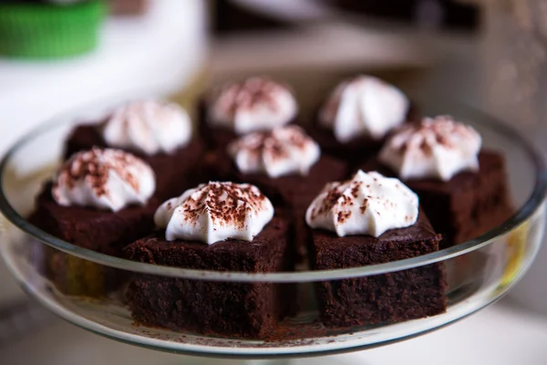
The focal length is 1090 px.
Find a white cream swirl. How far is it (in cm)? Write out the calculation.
Pixel: (215, 213)
Endpoints: (154, 219), (273, 207)
Apparent span = √((273 - 154)² + (219 - 207)²) = 120 px
Actual span ≈ 4.4 cm
Distance from the camera = focal length · actual span / apparent span = 1090 · 4.4 / 120 = 40.0 cm
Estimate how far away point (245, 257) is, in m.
0.385
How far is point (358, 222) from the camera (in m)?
0.397
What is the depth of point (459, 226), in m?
0.438
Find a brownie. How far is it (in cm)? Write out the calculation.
Pixel: (213, 296)
Endpoints: (128, 288), (292, 285)
Apparent span = √((292 - 128)² + (288 - 285)²) = 164 px
Actual span ≈ 5.8 cm
Distance from the camera = focal length · actual span / apparent span = 1090 · 5.8 / 164 = 38.5 cm
